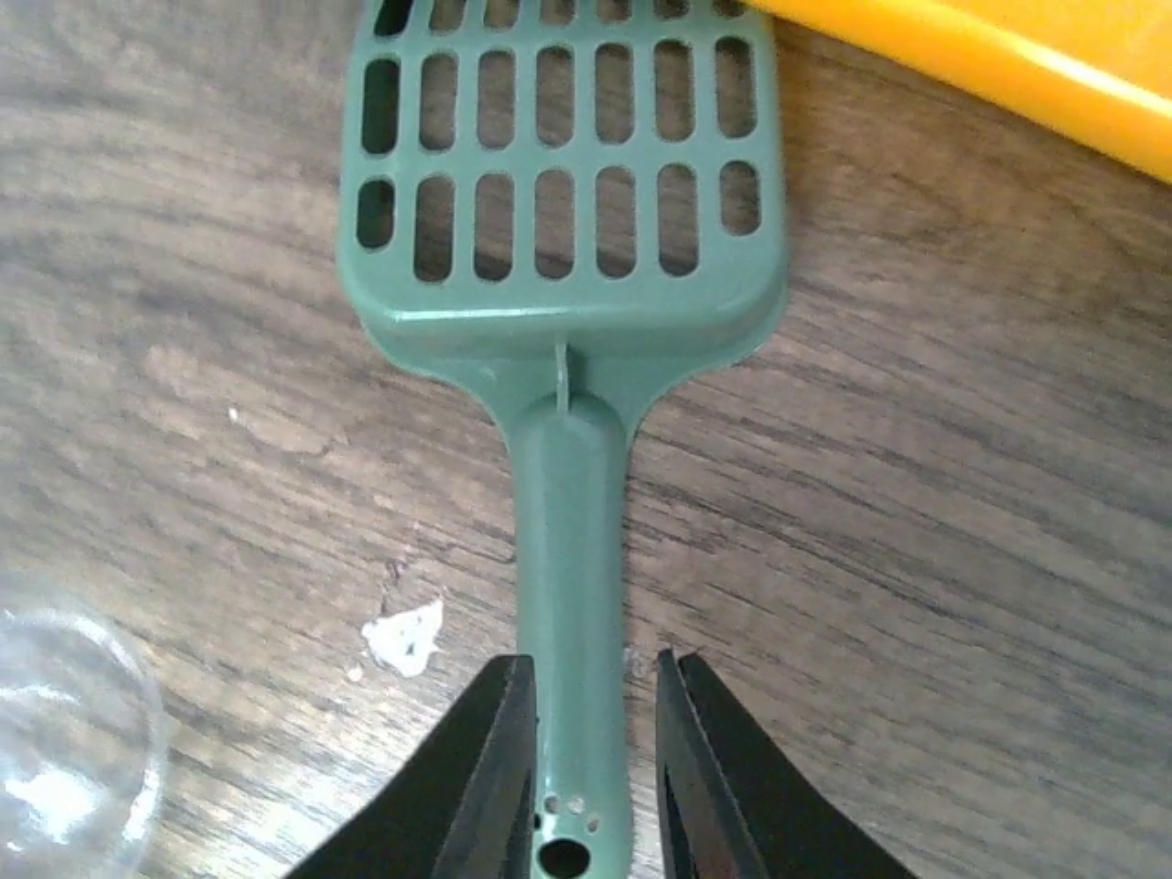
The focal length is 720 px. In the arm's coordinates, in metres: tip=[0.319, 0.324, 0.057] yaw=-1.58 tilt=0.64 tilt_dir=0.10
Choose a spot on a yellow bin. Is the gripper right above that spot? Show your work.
Yellow bin: pixel (1075, 65)
Spot straight below the gripper: (607, 672)
Gap right in the picture ≈ 0.076 m
Gap up in the picture ≈ 0.096 m
Picture right, in the arm's axes = (cos(yaw), sin(yaw)) = (cos(-1.58), sin(-1.58)) = (-0.009, -1.000)
Picture up, in the arm's axes = (-sin(yaw), cos(yaw)) = (1.000, -0.009)
Move = gap right * picture right + gap up * picture up = 0.076 * (-0.009, -1.000) + 0.096 * (1.000, -0.009) = (0.095, -0.077) m
New position = tip + move = (0.319, 0.324) + (0.095, -0.077) = (0.414, 0.247) m
Distance to move = sqrt(0.095^2 + (-0.077)^2) = 0.122 m
Lined up (within 0.02 m)? 0.122 >= 0.02, so no
